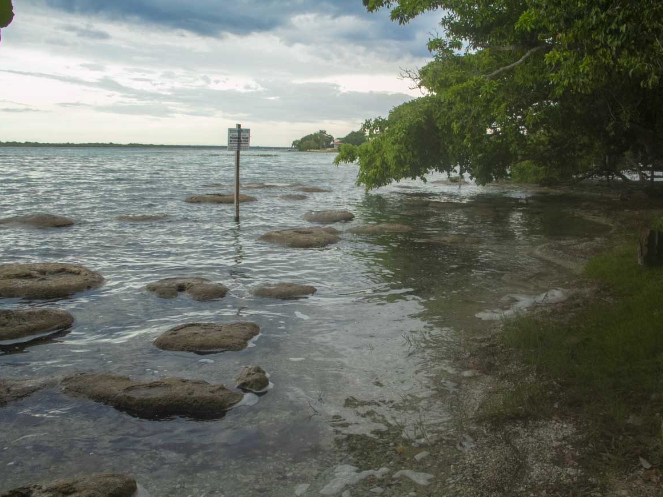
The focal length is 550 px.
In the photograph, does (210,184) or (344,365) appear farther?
(210,184)

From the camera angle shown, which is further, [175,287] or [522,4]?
[522,4]

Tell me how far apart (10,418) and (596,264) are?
11.0 meters

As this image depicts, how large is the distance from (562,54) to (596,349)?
7.59 metres

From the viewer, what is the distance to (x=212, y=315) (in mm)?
9729

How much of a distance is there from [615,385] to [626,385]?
11 centimetres

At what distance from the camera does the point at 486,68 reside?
20921 millimetres

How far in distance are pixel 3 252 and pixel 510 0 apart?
16.3 meters

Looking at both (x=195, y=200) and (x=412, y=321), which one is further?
(x=195, y=200)

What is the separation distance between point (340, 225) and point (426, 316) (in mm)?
12019

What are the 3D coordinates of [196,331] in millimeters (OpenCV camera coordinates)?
(-2038, 1254, 8353)

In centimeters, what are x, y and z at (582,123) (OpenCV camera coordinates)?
(1034, -517, 2268)

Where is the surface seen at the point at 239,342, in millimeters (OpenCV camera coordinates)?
(-1349, 1383, 8144)

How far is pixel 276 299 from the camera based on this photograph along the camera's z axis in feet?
35.1

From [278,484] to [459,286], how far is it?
7474 millimetres

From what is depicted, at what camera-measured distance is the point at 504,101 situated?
1917cm

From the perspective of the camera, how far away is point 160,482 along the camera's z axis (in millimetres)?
4805

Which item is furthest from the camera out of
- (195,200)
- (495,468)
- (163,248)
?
(195,200)

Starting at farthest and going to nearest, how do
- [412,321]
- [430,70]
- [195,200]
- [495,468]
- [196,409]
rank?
[195,200], [430,70], [412,321], [196,409], [495,468]

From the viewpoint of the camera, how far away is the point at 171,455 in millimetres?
5220

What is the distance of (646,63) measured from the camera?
34.0 ft

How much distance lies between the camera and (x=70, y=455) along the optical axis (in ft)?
17.0

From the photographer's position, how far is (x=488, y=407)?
5928mm
